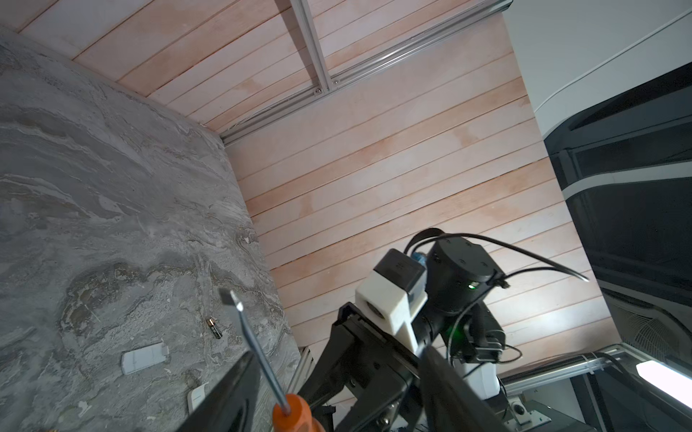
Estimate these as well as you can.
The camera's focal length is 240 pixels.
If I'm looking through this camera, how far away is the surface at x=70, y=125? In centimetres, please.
34.9
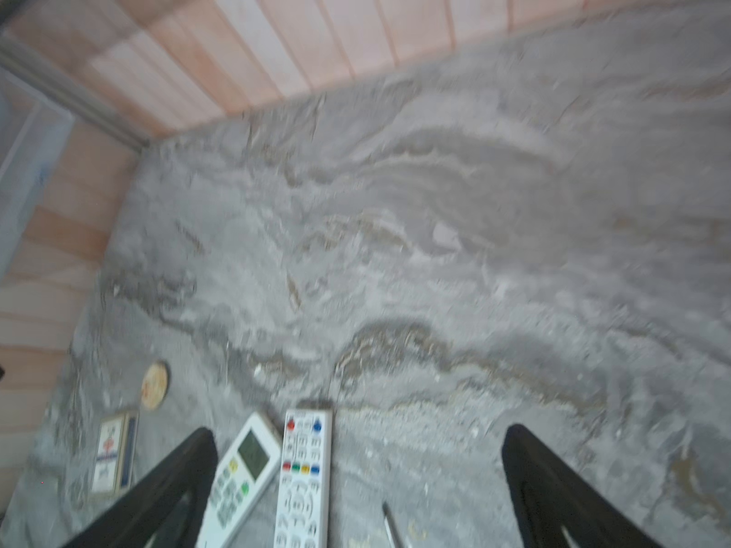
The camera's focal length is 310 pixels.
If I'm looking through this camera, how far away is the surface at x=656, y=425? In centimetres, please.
20.5
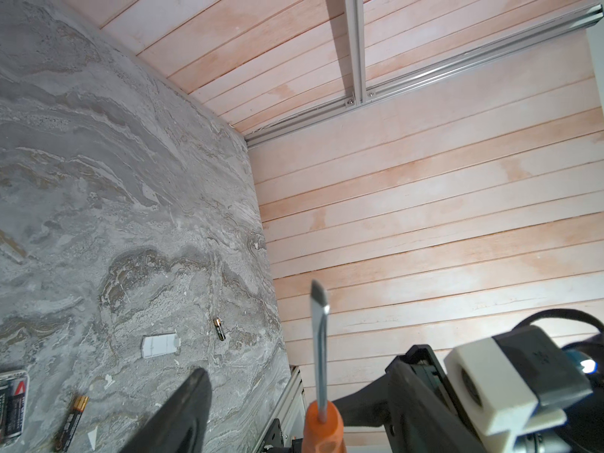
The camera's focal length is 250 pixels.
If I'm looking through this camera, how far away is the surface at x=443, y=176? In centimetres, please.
74.1
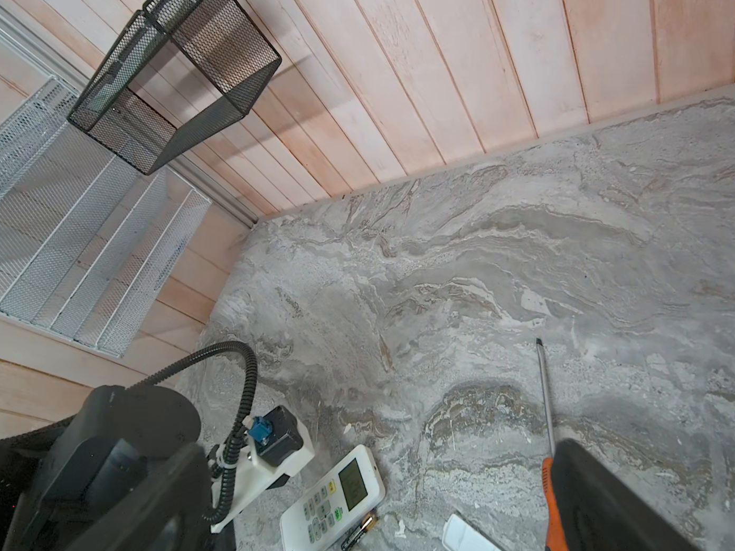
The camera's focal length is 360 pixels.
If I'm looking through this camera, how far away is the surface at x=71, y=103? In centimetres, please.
59.5
